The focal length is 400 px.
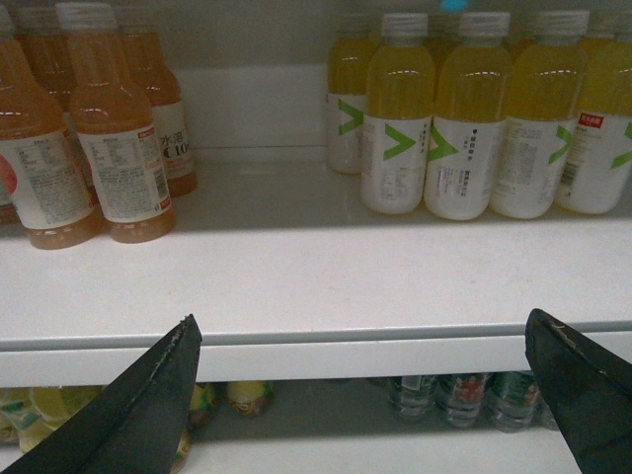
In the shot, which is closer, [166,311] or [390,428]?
[166,311]

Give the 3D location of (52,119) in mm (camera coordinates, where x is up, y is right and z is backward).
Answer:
(107, -229, -330)

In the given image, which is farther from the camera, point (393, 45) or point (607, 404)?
point (393, 45)

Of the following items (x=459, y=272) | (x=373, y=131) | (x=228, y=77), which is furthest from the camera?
(x=228, y=77)

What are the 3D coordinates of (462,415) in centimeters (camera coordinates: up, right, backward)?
(-21.8, 17.5, -51.1)

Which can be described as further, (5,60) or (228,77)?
(228,77)

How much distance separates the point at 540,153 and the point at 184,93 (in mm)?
420

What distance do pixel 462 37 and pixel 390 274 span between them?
21.2 centimetres

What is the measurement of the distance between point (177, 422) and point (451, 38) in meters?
0.37

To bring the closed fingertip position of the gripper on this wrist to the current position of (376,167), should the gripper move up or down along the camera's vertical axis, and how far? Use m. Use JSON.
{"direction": "up", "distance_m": 0.100}

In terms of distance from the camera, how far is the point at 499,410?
50.6 centimetres

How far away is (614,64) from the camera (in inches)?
13.68

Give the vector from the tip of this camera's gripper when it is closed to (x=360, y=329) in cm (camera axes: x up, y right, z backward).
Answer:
(-3.4, 1.5, -17.5)

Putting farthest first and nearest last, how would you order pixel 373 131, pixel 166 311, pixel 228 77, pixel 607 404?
pixel 228 77
pixel 373 131
pixel 166 311
pixel 607 404

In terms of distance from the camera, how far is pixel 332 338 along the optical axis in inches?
10.86

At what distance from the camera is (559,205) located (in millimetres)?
421

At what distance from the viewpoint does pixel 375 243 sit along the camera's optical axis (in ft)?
1.22

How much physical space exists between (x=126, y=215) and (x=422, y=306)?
270 millimetres

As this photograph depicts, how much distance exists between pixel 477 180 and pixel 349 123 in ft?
0.57

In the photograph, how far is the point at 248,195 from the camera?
18.57 inches

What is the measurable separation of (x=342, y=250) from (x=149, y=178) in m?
0.18

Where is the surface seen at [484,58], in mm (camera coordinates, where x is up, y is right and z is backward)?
(159, 133, -334)

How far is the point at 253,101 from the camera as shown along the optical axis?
517mm

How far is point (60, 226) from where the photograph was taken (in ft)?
1.18

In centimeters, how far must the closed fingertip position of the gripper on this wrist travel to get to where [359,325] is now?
18.1

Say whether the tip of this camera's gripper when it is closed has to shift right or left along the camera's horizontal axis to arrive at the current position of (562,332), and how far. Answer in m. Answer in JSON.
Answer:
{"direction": "right", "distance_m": 0.043}

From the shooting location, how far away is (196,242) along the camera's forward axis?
1.245 feet
